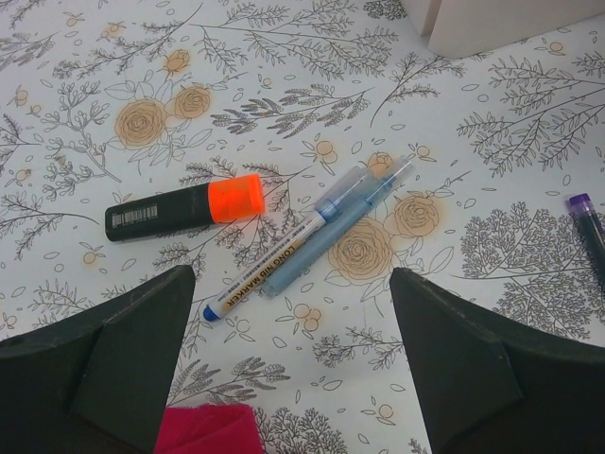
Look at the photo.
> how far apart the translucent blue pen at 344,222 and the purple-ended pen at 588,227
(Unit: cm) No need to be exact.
Looks like 14 cm.
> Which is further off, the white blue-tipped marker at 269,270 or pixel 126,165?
Looks like pixel 126,165.
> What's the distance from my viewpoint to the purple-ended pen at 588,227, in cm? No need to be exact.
Around 21 cm.
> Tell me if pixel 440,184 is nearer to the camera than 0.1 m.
No
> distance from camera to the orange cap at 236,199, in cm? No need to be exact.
Somewhere near 23 cm.
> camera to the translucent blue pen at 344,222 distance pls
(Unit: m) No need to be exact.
The camera is 0.22 m from the translucent blue pen at 344,222.
